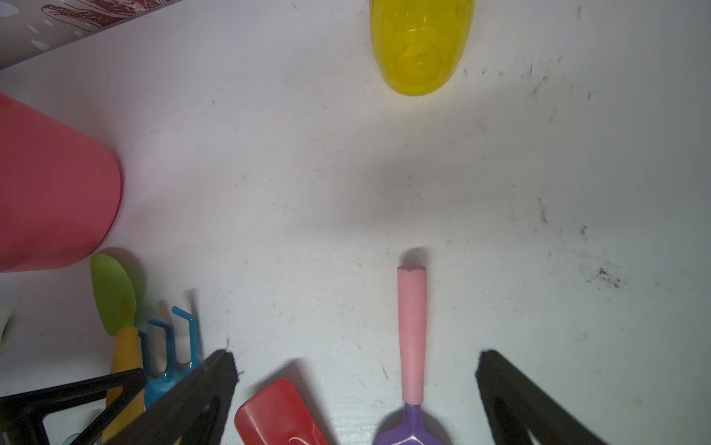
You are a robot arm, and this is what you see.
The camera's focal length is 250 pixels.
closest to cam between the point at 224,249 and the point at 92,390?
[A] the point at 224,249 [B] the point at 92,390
B
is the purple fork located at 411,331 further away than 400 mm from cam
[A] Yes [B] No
B
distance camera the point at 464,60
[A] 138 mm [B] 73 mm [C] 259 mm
C
